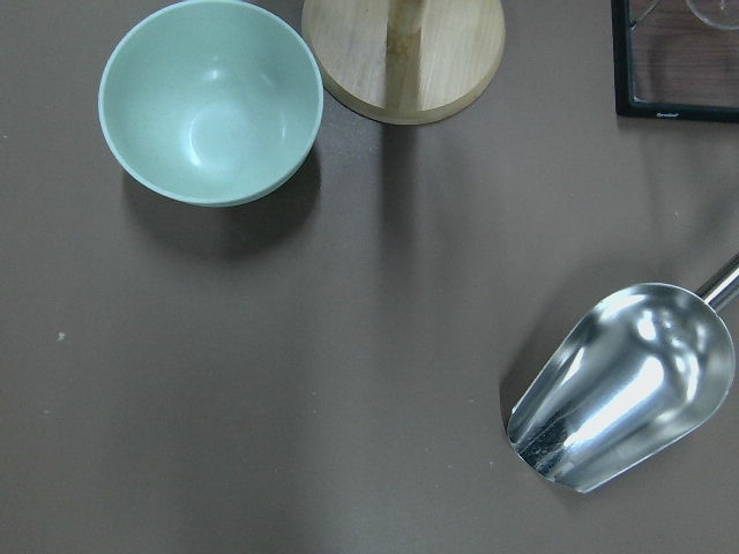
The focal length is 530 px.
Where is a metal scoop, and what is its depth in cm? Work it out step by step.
Pixel: (642, 369)
Edge pixels: (597, 304), (679, 438)
Size in the image = sqrt((679 - 597)^2 + (438 - 304)^2) = 157 px
True size ≈ 9.7 cm
Depth = focal length * true size / size in the image = 530 * 9.7 / 157 = 32.7 cm
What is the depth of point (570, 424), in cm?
34.3
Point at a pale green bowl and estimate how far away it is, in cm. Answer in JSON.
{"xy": [211, 97], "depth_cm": 37.0}
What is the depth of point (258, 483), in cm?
34.3
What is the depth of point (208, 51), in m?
0.357
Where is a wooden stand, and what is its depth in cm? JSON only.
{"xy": [407, 62], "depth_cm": 38.4}
